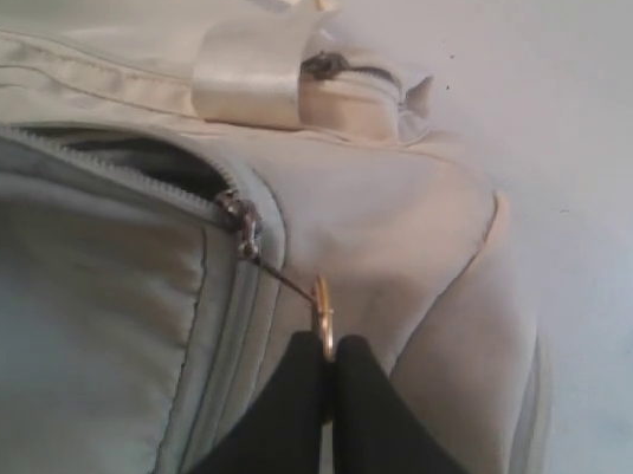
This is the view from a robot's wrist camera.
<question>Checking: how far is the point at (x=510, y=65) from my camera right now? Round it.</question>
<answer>38 cm.</answer>
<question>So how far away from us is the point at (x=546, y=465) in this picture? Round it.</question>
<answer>34 cm.</answer>
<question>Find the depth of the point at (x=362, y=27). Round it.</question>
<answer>37 cm.</answer>
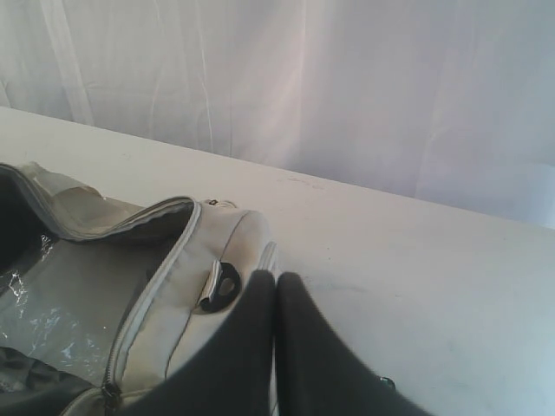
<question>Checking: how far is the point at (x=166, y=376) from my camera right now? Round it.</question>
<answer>30 cm.</answer>
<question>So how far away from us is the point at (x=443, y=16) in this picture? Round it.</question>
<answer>65 cm.</answer>
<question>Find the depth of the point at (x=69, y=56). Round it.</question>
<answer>101 cm.</answer>
